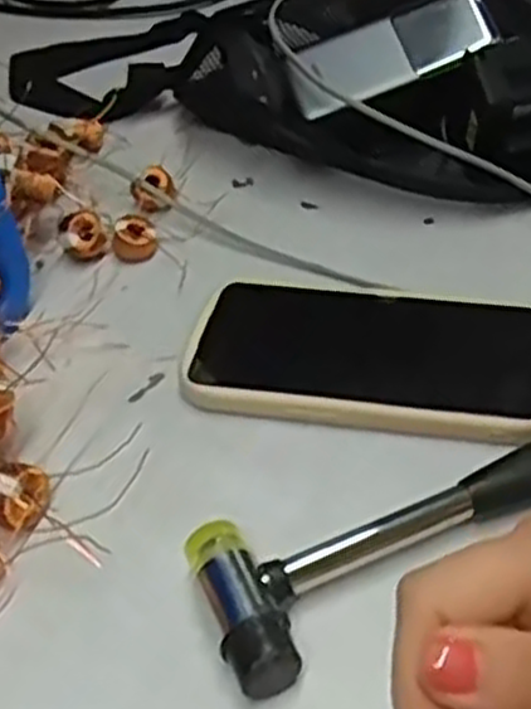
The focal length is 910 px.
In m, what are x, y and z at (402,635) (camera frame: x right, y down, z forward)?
(0.034, 0.068, 0.239)

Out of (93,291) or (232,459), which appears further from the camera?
(93,291)

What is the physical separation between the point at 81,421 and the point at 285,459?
0.312ft

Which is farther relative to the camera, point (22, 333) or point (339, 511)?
point (22, 333)

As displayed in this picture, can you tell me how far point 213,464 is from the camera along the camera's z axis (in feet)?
1.316

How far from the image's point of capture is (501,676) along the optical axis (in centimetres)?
22.2

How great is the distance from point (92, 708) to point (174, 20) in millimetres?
557

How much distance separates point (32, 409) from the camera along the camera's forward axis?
1.404ft

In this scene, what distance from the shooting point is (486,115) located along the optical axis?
1.580 ft

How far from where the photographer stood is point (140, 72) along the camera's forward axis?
0.612 m

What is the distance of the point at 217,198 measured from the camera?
526 mm

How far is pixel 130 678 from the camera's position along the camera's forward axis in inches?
13.37

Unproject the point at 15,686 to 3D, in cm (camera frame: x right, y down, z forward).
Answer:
(-8.6, 11.2, 34.2)

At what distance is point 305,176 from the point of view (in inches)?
21.45

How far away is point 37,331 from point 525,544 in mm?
287

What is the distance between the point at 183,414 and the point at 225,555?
0.300 feet

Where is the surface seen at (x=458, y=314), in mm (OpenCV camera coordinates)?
(93, -20, 439)

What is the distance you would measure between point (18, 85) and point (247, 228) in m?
0.253

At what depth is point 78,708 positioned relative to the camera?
33.5 cm

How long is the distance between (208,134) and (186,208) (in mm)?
88
